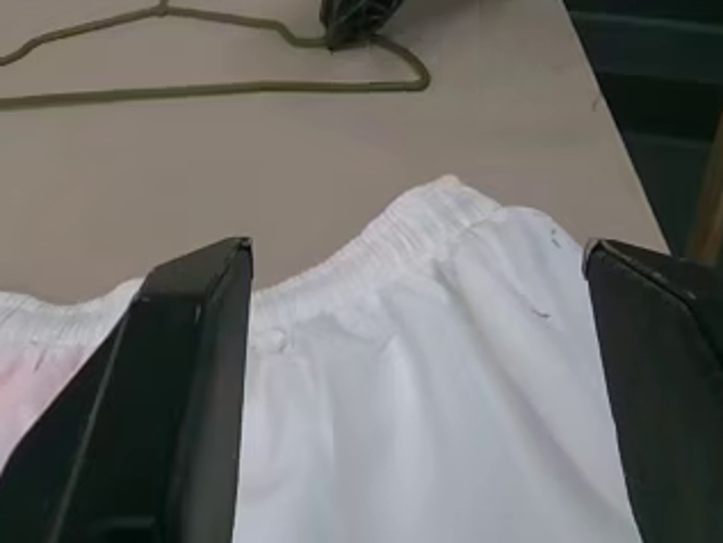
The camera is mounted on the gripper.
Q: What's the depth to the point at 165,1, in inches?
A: 20.3 in.
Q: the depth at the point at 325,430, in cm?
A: 30.0 cm.
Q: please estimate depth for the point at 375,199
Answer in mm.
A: 385 mm.
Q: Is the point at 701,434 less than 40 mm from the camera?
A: No.
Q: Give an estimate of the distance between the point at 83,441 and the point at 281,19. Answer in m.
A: 0.454 m.
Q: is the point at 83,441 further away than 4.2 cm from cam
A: Yes.
